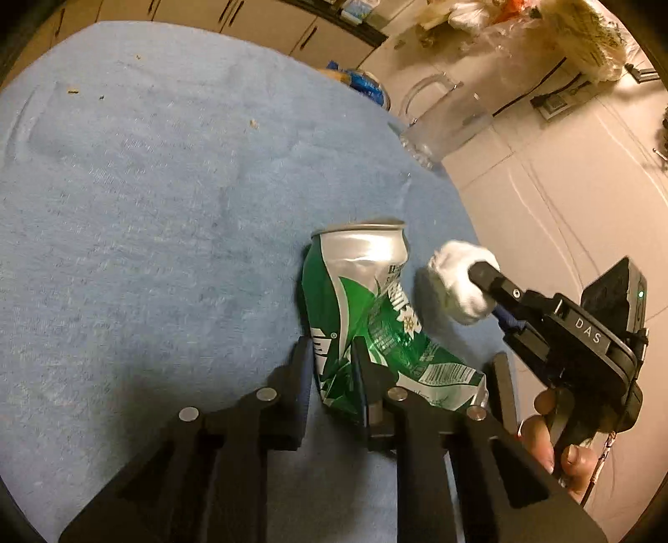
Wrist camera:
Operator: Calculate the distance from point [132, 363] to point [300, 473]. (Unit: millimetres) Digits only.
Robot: 91
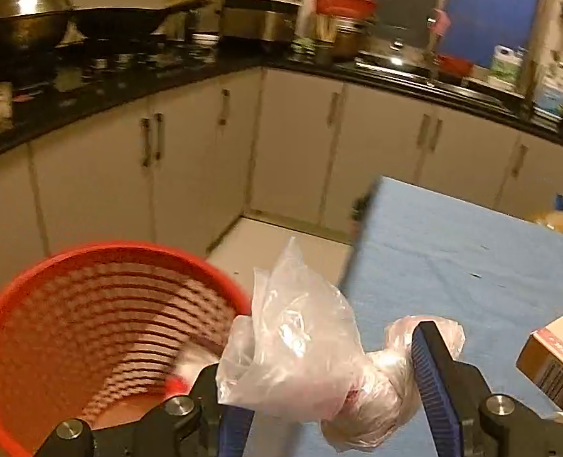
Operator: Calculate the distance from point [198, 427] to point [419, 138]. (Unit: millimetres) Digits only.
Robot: 1524
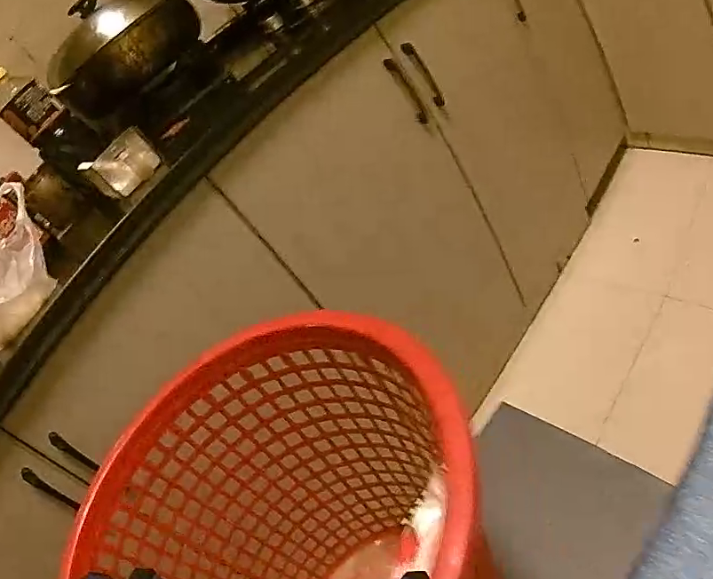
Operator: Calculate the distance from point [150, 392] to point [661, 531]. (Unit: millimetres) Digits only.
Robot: 604
